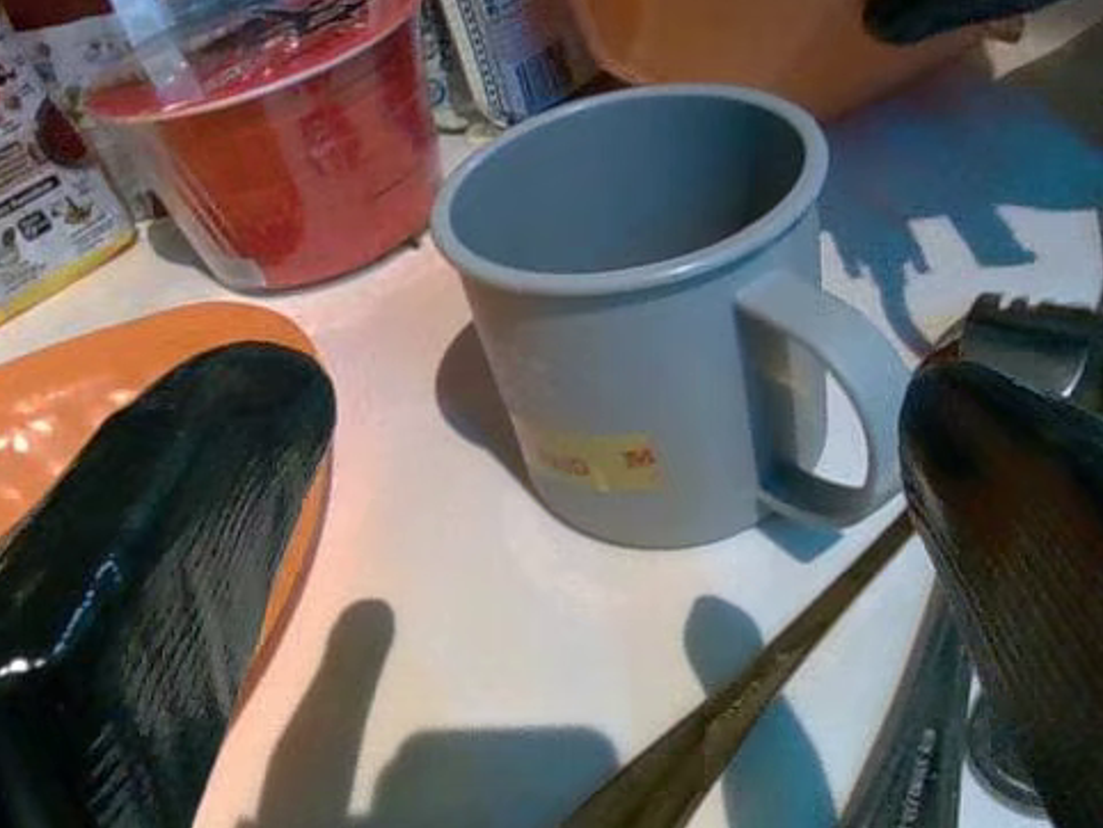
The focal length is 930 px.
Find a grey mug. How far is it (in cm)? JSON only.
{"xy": [701, 316], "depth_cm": 17.1}
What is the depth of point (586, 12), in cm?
30.5
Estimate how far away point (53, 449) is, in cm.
28.9
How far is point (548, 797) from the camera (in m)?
0.168
